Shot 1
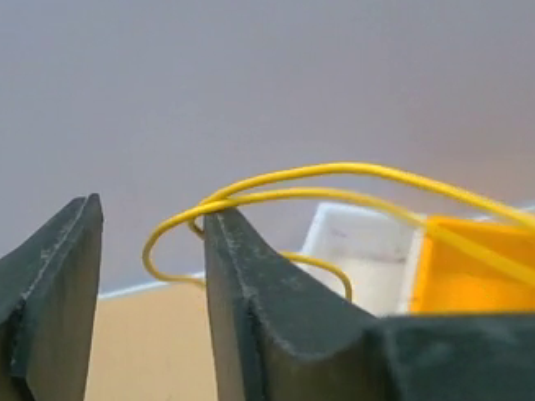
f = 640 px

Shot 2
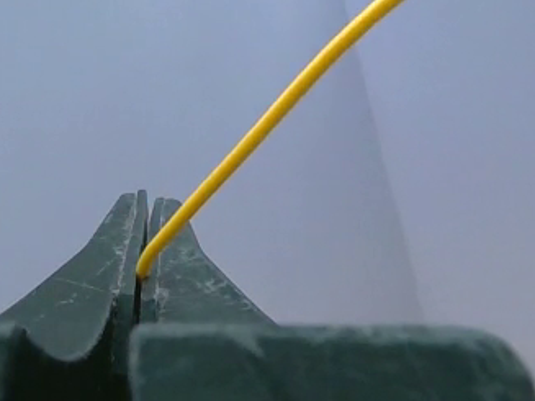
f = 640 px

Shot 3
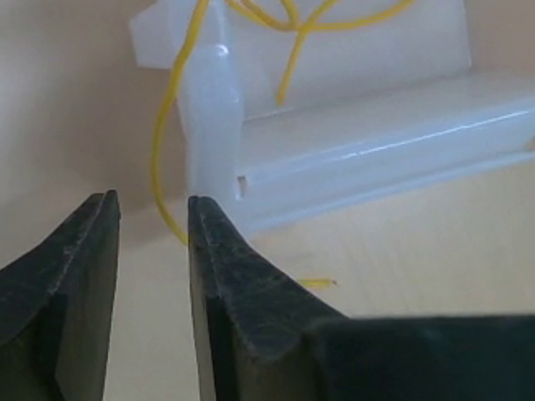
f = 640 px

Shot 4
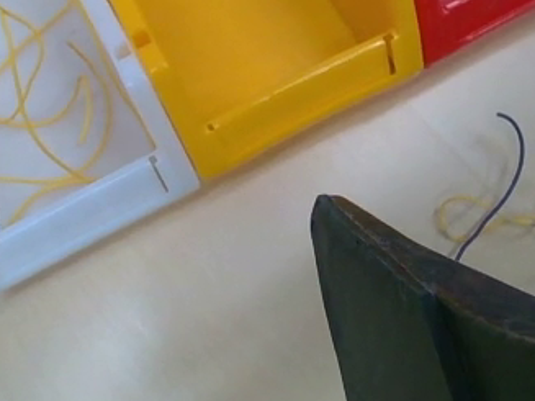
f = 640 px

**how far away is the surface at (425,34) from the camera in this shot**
0.305 m

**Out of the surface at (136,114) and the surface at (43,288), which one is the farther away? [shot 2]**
the surface at (136,114)

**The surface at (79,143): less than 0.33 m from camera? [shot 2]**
nope

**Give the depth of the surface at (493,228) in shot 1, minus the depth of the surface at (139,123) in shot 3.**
0.525 m

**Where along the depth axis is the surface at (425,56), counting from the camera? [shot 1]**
0.678 m

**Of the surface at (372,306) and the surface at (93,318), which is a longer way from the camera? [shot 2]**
the surface at (372,306)

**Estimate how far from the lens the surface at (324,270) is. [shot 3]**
0.220 m

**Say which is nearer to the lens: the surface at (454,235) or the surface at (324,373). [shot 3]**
the surface at (324,373)

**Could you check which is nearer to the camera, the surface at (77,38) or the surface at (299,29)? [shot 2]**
the surface at (77,38)

